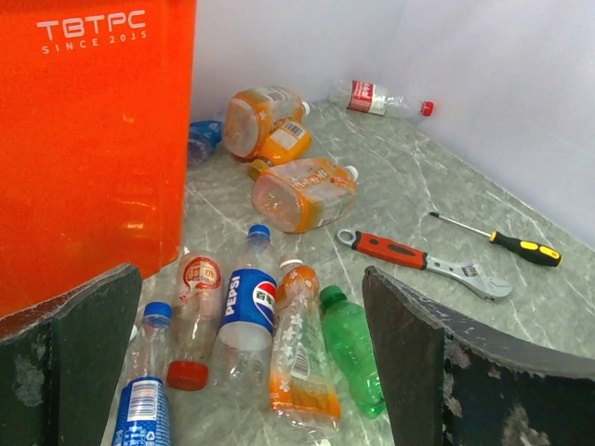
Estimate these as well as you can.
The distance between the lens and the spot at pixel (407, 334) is 10.3 cm.
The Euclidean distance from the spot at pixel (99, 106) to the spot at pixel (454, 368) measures 31.7 cm.
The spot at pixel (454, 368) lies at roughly 7.8 cm from the camera.
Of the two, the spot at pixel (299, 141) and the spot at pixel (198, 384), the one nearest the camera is the spot at pixel (198, 384).
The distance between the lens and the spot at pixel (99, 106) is 30.5 cm.
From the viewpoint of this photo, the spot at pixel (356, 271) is 57.4 cm away.
